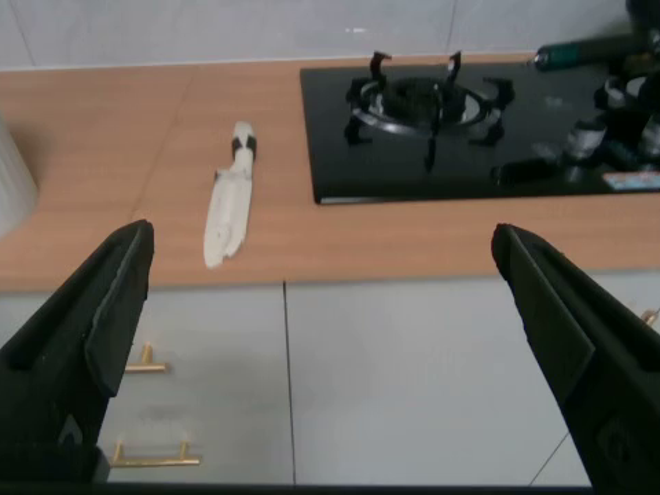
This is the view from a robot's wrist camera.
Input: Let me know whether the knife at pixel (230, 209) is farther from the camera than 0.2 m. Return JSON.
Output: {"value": true}
